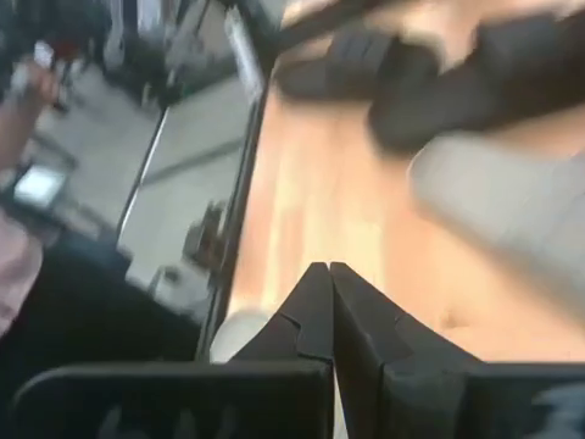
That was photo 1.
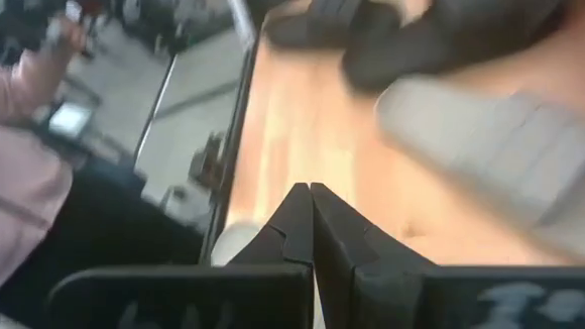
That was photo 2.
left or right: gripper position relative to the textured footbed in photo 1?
left
